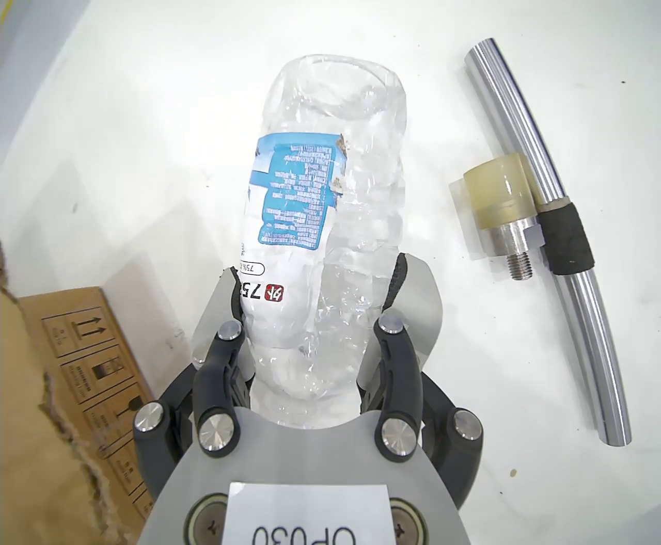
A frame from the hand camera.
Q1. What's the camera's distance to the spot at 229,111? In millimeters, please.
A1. ~166 millimeters

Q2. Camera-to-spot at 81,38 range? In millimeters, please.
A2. ~202 millimeters

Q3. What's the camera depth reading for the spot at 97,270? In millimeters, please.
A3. ~217 millimeters

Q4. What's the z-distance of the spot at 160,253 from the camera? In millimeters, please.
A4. ~194 millimeters

